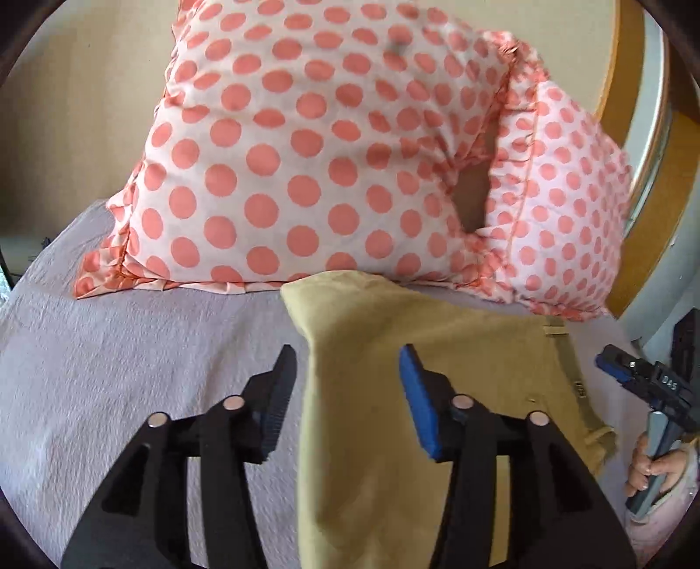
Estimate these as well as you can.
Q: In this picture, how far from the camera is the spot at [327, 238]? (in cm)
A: I'd estimate 24.0cm.
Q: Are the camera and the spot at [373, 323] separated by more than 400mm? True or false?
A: False
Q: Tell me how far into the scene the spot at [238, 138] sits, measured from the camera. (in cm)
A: 19.3cm from the camera.
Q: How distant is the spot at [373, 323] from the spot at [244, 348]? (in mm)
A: ~103mm
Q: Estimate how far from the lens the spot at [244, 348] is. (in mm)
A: The depth is 196mm.
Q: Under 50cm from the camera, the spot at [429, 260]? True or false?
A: True
